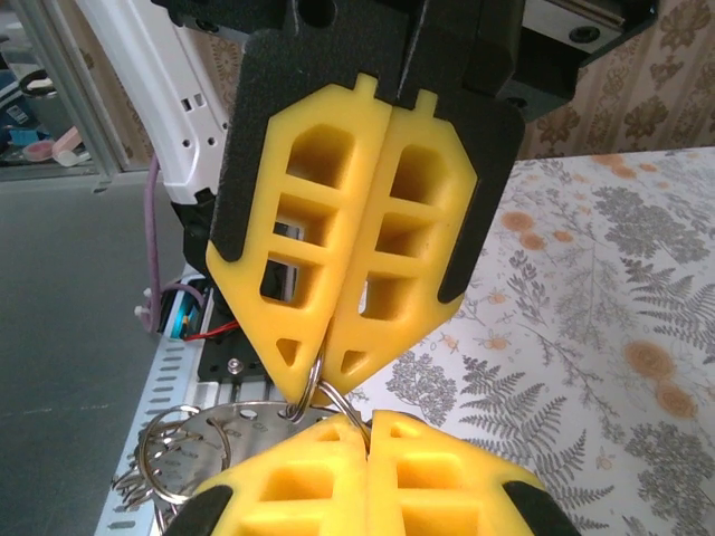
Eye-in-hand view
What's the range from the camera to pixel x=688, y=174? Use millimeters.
597 millimeters
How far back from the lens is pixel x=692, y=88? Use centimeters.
66 centimeters
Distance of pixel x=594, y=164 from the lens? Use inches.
25 inches
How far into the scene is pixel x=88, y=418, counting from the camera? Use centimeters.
37 centimeters
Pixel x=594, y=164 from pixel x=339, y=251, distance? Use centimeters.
66 centimeters
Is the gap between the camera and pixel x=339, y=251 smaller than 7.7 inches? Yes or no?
yes
